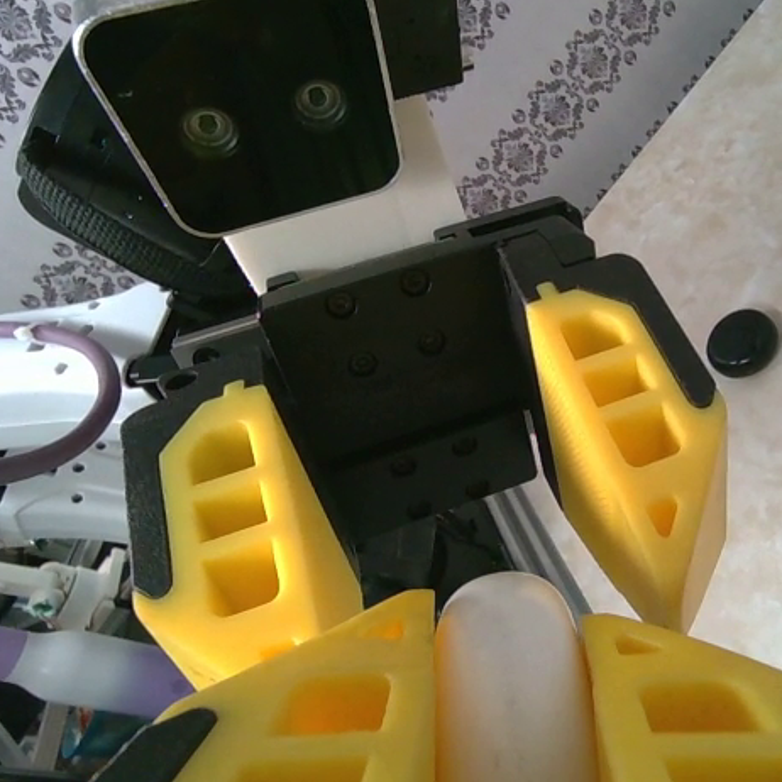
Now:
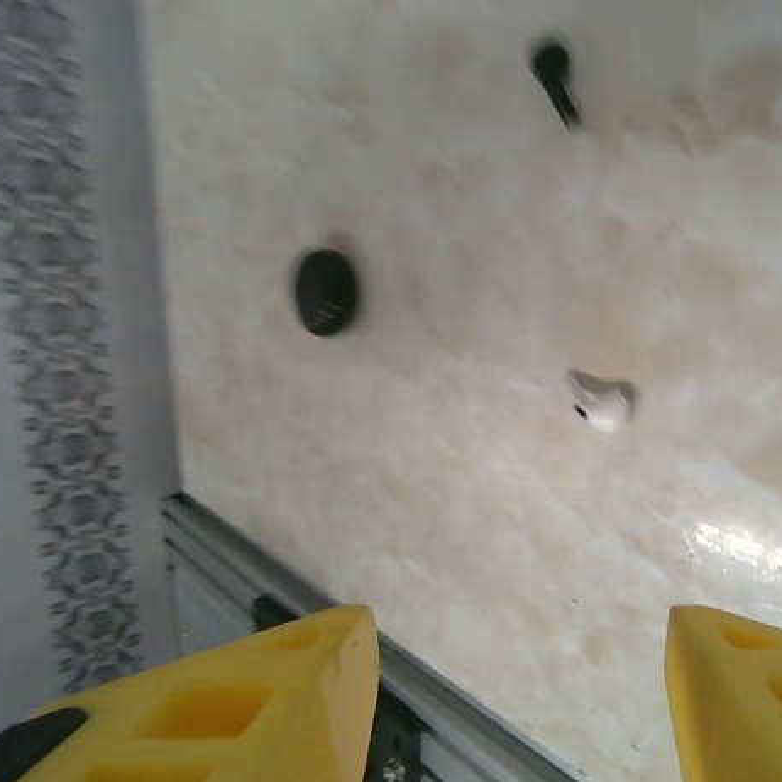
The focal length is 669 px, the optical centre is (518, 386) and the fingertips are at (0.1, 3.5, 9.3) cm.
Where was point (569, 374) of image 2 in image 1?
out of view
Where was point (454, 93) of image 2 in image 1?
out of view
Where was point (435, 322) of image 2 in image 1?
out of view
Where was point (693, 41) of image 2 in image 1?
out of view
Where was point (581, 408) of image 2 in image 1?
out of view
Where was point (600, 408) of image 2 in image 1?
out of view
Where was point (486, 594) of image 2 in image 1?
[710, 625]
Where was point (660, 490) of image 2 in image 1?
out of view
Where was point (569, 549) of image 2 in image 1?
out of view
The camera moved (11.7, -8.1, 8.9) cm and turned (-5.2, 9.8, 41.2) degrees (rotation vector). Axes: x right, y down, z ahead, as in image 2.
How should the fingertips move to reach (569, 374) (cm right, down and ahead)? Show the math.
Match in image 1: out of view, so can't triangulate
Depth ≈ 26.9 cm
Right of the camera = (x - centre x) · depth / focal length = (569 - 518) · 26.9 / 669 = 2.1 cm
Down from the camera = (y - centre y) · depth / focal length = (374 - 386) · 26.9 / 669 = -0.5 cm
From the fingertips = (right, down, depth) - fingertips = (2.1, -0.5, 26.9) - (0.1, 3.5, 9.3) = (2.0, -4.0, 17.6) cm
If I closed now, would that point be between the fingertips? no
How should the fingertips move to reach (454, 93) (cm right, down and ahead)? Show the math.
Match in image 1: out of view, so can't triangulate
Depth ≈ 29.1 cm
Right of the camera = (x - centre x) · depth / focal length = (454 - 518) · 29.1 / 669 = -2.8 cm
Down from the camera = (y - centre y) · depth / focal length = (93 - 386) · 29.1 / 669 = -12.7 cm
From the fingertips = (right, down, depth) - fingertips = (-2.8, -12.7, 29.1) - (0.1, 3.5, 9.3) = (-2.9, -16.2, 19.8) cm
If I closed now, would that point be between the fingertips? no
